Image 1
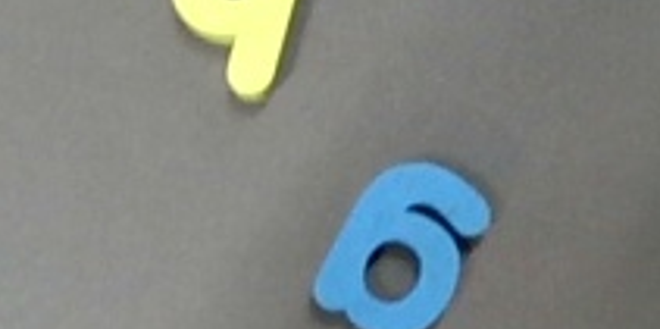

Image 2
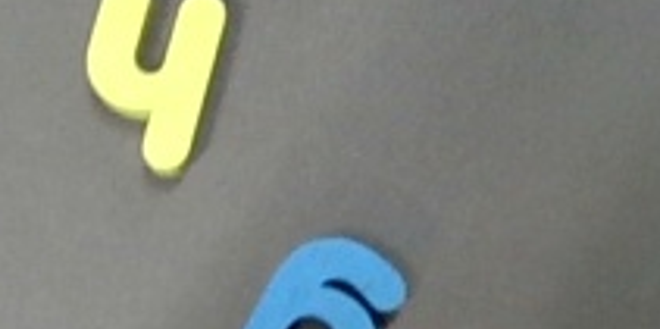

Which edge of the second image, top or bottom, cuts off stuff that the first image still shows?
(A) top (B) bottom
(B) bottom

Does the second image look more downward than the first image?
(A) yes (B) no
(B) no

